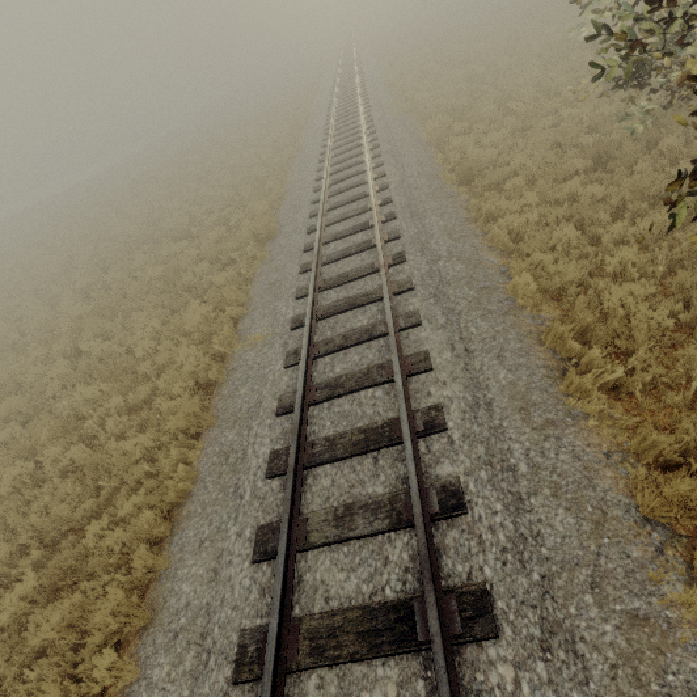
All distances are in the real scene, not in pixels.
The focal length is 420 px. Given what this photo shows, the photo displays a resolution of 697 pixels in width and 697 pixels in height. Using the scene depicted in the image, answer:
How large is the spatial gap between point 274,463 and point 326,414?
977 millimetres

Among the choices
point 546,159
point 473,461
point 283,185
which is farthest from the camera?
point 283,185

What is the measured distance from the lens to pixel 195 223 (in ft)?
57.5

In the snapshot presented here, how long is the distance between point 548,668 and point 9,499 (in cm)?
943

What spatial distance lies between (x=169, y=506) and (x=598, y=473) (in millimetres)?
5931

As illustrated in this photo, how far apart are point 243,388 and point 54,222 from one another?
34736mm

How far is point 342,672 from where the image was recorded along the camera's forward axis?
12.4 feet

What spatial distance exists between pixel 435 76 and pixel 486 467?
22.9m

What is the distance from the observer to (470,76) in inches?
708

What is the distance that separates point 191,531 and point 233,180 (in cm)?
1924

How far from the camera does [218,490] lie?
20.2ft

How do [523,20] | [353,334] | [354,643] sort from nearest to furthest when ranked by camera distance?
[354,643] → [353,334] → [523,20]

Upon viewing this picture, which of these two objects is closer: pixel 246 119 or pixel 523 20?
pixel 523 20

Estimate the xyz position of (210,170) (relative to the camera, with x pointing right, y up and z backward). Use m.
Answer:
(-8.38, 10.86, -25.80)

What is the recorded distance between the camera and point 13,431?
406 inches

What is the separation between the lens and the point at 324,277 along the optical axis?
9.32 meters

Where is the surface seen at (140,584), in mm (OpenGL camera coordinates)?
(-2762, -3156, -5879)

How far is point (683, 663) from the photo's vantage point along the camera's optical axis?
3045 mm

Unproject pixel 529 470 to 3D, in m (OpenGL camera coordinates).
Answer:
(1.99, -1.34, -4.52)

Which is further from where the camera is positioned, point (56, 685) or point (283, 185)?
point (283, 185)

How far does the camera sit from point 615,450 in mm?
4485

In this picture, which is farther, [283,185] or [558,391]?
[283,185]
